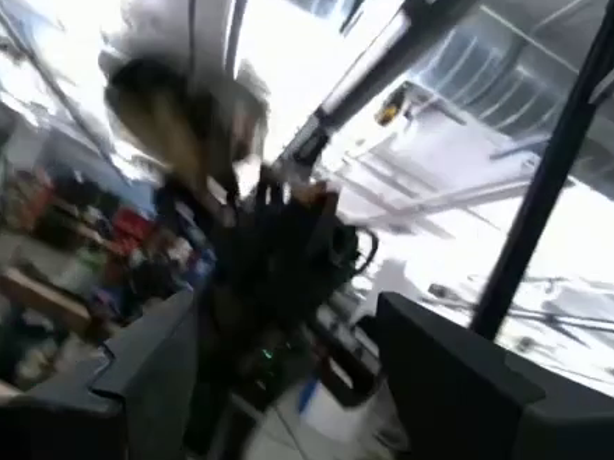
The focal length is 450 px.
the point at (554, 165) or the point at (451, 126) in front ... point at (554, 165)
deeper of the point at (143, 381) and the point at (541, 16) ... point at (541, 16)
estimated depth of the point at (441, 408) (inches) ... 3.1
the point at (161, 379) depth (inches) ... 2.8
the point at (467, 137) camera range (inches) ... 134.8
